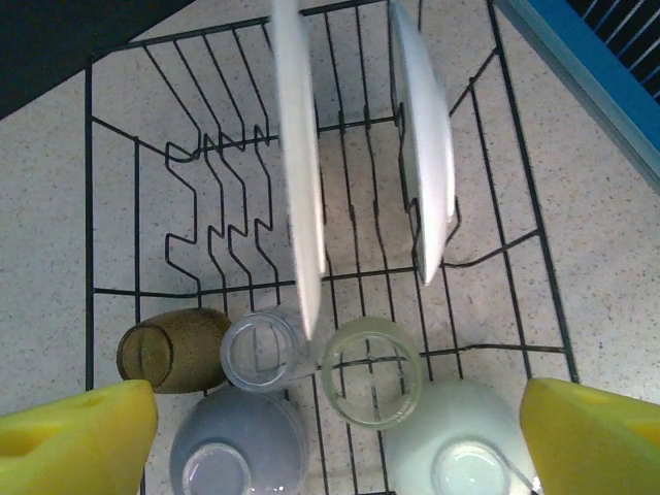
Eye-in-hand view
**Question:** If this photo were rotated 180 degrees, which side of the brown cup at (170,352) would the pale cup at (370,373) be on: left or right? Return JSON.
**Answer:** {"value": "left"}

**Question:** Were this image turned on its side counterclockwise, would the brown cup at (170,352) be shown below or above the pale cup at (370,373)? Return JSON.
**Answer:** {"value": "below"}

